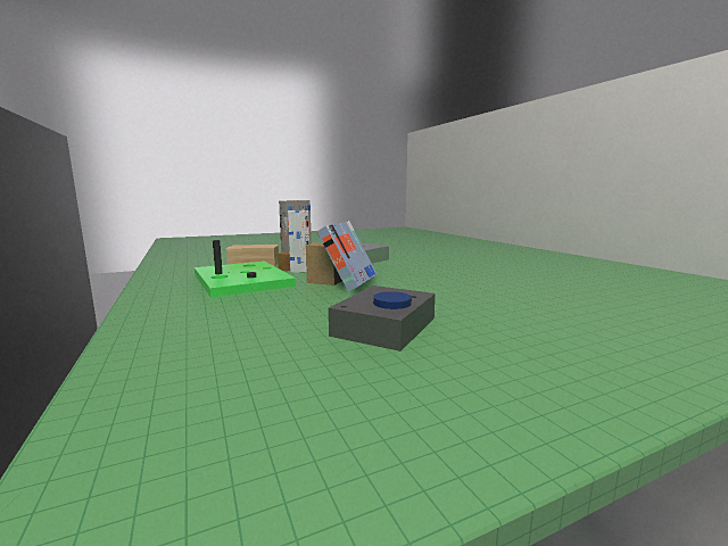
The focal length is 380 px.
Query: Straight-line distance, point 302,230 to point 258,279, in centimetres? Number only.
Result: 18
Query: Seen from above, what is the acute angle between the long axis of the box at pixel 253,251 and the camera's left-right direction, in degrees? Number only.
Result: 1
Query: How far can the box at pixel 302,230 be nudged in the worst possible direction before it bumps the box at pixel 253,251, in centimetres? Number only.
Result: 7
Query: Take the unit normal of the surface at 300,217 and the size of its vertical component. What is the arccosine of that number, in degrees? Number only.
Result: 90
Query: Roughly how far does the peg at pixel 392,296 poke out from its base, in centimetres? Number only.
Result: 1
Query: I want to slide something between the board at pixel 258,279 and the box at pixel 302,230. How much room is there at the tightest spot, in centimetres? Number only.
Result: 3
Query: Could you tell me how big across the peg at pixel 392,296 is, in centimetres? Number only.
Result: 5
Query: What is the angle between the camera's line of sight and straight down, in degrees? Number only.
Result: 78
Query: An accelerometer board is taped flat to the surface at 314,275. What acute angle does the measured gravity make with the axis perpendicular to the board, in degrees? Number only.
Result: 90
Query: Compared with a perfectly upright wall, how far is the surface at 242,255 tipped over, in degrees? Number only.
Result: 0
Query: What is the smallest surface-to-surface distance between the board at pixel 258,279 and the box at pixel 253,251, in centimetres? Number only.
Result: 2
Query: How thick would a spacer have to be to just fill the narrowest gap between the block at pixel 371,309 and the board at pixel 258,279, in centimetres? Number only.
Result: 21
